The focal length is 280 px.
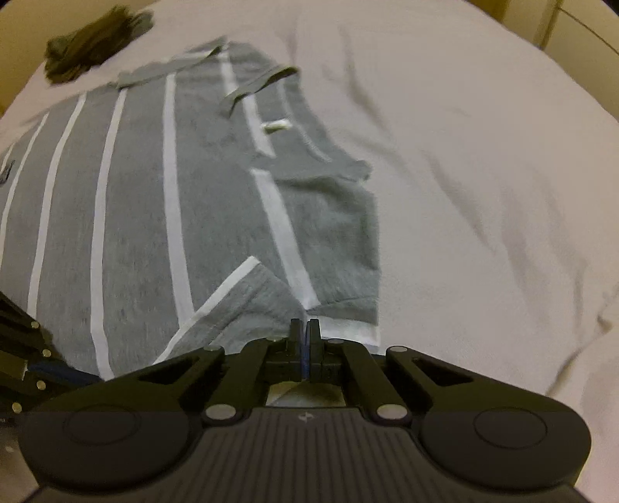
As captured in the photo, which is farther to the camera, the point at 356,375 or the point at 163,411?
the point at 356,375

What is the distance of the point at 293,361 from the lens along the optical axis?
0.291 feet

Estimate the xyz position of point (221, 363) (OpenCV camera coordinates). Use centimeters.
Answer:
(-2.5, 3.1, 7.9)

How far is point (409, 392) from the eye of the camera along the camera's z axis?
6.4 cm

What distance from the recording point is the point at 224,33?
0.326 metres

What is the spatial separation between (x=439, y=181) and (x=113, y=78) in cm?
48.3

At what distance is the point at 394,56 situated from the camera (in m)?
0.266

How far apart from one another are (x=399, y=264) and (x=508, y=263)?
0.268 feet

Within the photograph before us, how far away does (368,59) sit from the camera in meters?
0.263

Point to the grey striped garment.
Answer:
(135, 231)

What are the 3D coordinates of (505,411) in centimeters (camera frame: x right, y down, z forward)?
(4.3, 3.3, 4.4)

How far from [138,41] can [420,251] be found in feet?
2.092

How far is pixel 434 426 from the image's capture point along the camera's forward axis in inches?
1.74

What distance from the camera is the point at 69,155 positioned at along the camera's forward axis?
227 millimetres

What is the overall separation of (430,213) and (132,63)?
49.7 cm

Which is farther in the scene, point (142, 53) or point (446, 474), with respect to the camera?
point (142, 53)

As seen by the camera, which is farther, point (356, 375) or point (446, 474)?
point (356, 375)

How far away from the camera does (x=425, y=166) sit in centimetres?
19.1
